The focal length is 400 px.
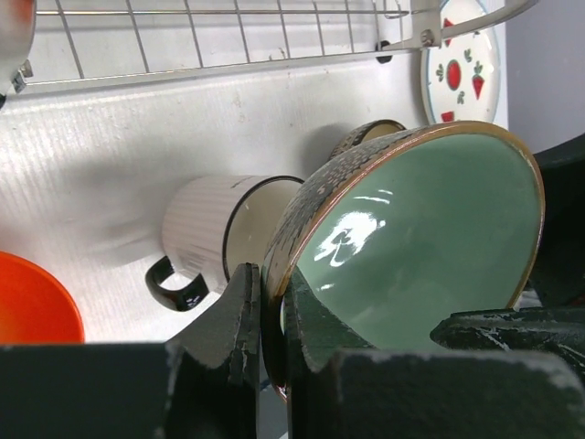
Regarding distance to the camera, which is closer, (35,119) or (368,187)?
(368,187)

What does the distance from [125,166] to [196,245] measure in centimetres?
7.7

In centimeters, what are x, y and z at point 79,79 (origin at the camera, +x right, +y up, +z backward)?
(-13.4, 8.8, -24.2)

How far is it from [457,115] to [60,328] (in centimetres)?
53.2

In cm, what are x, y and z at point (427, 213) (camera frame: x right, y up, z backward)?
(6.0, 0.3, -17.9)

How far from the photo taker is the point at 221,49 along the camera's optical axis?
0.311 m

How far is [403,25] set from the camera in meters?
0.467

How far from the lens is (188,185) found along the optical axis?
301mm

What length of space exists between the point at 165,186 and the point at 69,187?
0.066 meters

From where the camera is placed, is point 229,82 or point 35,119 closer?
point 35,119

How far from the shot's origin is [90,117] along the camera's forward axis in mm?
251

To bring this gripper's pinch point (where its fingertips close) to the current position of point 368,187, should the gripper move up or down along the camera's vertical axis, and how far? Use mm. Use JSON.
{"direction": "up", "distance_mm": 33}

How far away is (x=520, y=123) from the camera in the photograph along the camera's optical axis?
738 mm

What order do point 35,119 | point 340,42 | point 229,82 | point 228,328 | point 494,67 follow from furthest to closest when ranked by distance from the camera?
point 494,67 → point 340,42 → point 229,82 → point 35,119 → point 228,328

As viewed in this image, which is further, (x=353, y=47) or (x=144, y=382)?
(x=353, y=47)

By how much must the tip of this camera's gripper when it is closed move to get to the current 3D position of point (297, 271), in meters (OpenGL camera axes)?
(0.008, 0.003, 0.019)

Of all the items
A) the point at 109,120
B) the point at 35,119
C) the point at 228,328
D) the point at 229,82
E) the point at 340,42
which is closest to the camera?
the point at 228,328

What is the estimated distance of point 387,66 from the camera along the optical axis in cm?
45.6

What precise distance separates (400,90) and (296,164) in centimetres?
19.2

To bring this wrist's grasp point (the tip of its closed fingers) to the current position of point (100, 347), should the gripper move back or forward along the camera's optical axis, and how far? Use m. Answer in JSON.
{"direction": "back", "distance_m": 0.116}

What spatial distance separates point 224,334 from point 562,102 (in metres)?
0.796

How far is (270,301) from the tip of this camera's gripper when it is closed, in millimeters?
42

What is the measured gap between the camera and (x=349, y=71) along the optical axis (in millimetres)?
415

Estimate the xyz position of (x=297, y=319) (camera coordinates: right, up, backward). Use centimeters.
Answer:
(0.1, -2.2, -8.9)

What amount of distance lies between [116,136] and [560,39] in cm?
71.7

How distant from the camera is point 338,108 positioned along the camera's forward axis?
0.408 metres

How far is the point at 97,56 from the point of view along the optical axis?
250 millimetres
